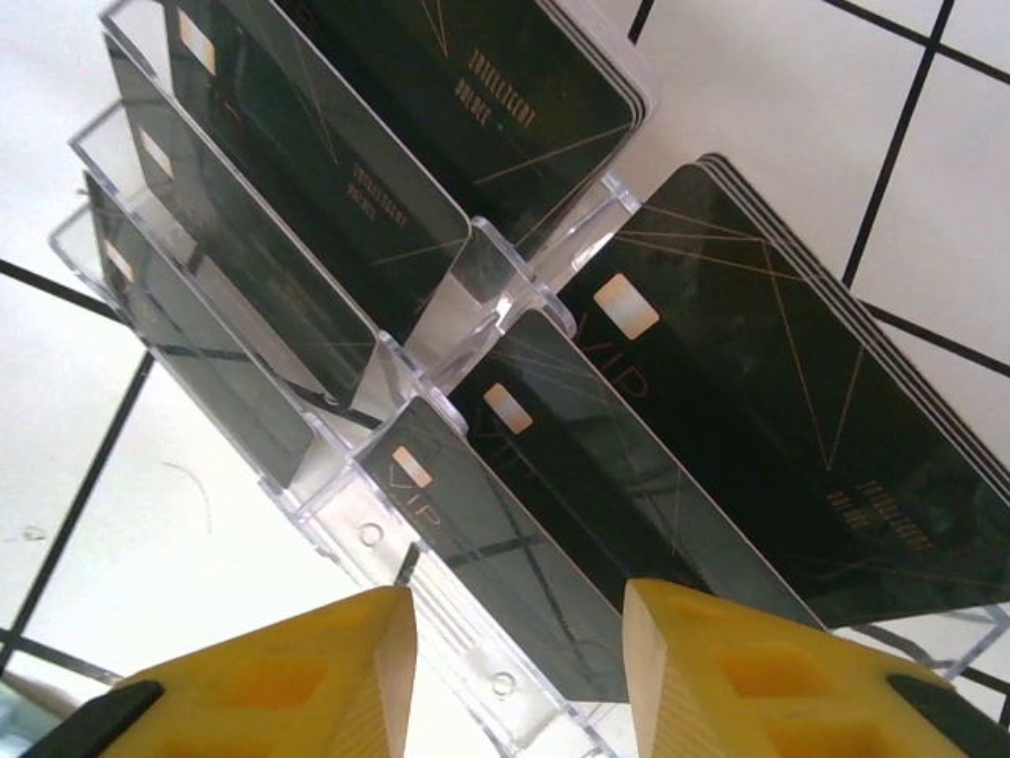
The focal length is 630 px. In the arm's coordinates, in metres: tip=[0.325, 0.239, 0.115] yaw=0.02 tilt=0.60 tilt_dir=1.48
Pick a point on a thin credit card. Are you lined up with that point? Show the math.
Thin credit card: at (201, 193)
Spot straight below the gripper: (491, 539)
Offset right in the picture: about -0.070 m
Offset up in the picture: about 0.086 m
Picture right, in the arm's axes = (cos(yaw), sin(yaw)) = (cos(0.02), sin(0.02)) = (1.000, 0.020)
Picture up, in the arm's axes = (-sin(yaw), cos(yaw)) = (-0.020, 1.000)
Move = offset right * picture right + offset up * picture up = -0.070 * (1.000, 0.020) + 0.086 * (-0.020, 1.000) = (-0.072, 0.085) m
Goal = tip + move = (0.325, 0.239) + (-0.072, 0.085) = (0.253, 0.324) m
Length of the move = sqrt((-0.072)^2 + 0.085^2) = 0.111 m
Lined up (within 0.02 m)? 0.111 >= 0.02, so no
